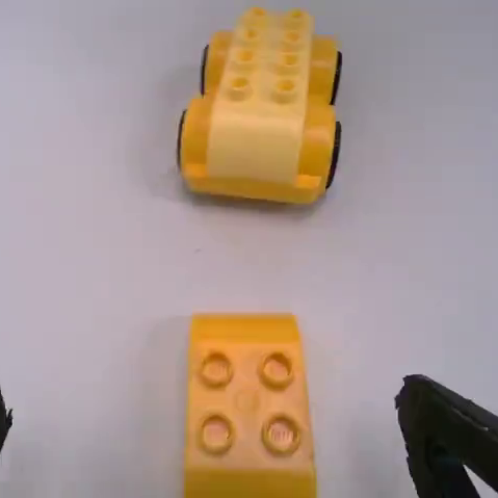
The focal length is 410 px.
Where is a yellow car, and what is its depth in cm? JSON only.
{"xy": [260, 128], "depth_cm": 13.8}
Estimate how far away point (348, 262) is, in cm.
15.0
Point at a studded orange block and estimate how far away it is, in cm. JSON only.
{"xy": [246, 398], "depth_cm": 10.1}
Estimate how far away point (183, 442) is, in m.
0.120
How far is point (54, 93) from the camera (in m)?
0.217
